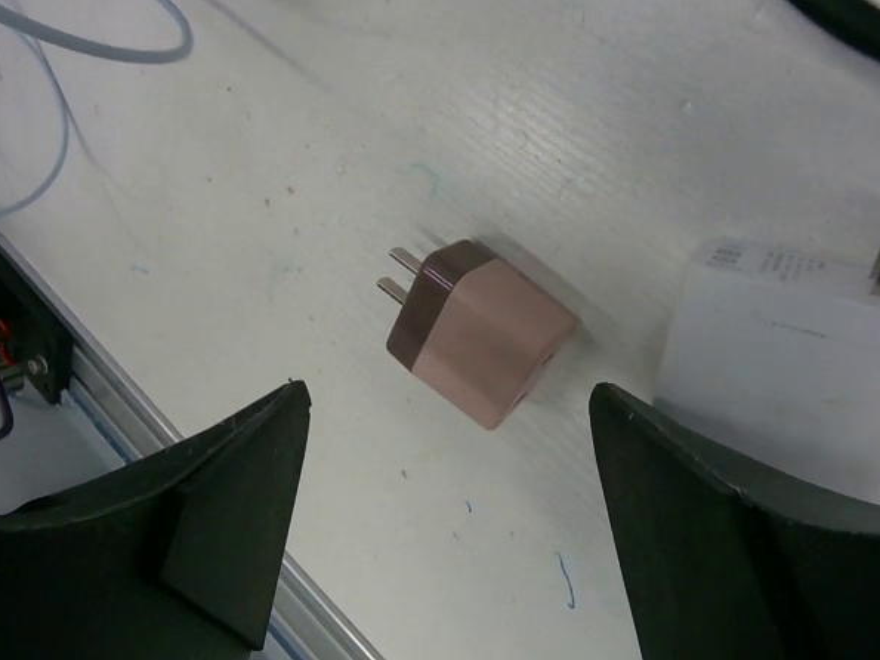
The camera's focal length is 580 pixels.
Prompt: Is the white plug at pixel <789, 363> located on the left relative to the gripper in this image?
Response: No.

